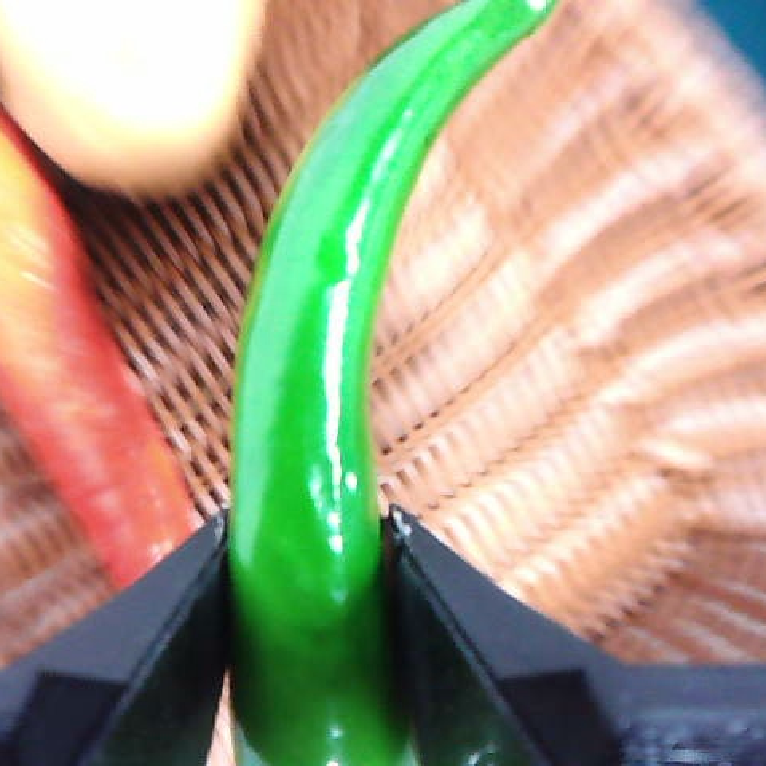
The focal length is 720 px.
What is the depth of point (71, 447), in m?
0.175
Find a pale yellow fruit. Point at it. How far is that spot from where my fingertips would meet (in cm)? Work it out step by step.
Where the fingertips would meet: at (311, 530), depth ≈ 13.3 cm
Pale yellow fruit: at (128, 88), depth ≈ 16.0 cm
Ahead = object depth - fingertip depth = 16.0 - 13.3 = 2.7 cm
Right of the fingertips ≈ -4.0 cm
Down from the fingertips ≈ -9.2 cm
Total distance = sqrt(ahead^2 + right^2 + down^2) = sqrt(2.7^2 + (-4.0)^2 + (-9.2)^2) = 10.4 cm
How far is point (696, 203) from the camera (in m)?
0.159
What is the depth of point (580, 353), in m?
0.204
